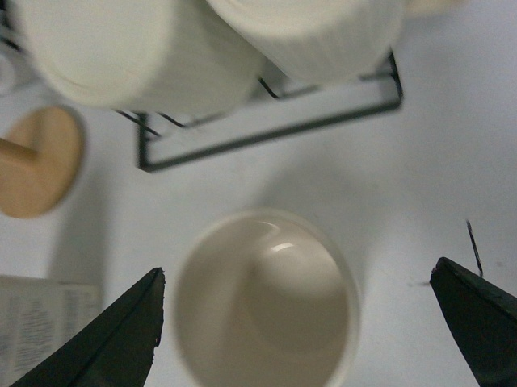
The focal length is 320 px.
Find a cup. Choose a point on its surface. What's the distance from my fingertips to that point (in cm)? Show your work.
Where the fingertips would meet: pixel (284, 269), depth ~ 10.0 cm
Cup: pixel (267, 302), depth ~ 23.0 cm
Forward = object depth - fingertip depth = 23.0 - 10.0 = 13.0 cm
Right of the fingertips ~ -0.1 cm
Down from the fingertips ~ 5.3 cm
Total distance = sqrt(forward**2 + right**2 + down**2) = sqrt(13.0**2 + (-0.1)**2 + 5.3**2) = 14.0 cm
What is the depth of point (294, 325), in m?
0.221
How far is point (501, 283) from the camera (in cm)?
18.8
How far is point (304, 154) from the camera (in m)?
0.250
